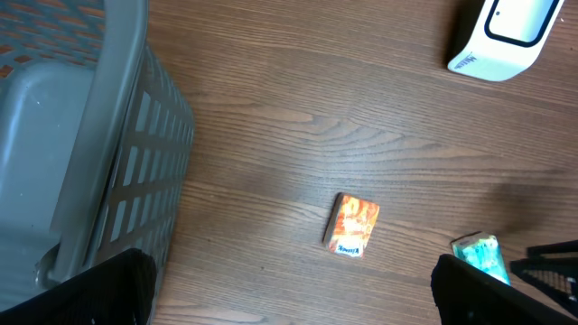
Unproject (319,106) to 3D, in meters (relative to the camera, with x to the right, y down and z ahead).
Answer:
(0.040, -0.079, 0.409)

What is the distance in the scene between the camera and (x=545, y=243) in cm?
41.8

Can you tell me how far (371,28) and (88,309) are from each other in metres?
0.444

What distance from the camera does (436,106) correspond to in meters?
0.416

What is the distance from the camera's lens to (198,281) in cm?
39.7

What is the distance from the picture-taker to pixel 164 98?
0.229 m

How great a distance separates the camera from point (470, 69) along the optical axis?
0.399 m

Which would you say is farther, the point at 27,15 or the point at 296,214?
the point at 296,214

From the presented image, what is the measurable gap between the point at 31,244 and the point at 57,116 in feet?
0.535

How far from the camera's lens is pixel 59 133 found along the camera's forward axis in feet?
1.208

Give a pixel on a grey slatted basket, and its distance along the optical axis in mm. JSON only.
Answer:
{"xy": [90, 135], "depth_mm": 115}

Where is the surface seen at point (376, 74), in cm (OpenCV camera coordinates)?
(12.1, -12.6, 41.3)

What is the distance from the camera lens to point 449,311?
87mm

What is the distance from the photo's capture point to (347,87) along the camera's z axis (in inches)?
16.18

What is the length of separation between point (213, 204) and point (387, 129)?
26.3 centimetres

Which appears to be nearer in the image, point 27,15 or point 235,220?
point 27,15

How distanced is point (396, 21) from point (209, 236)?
0.399 meters
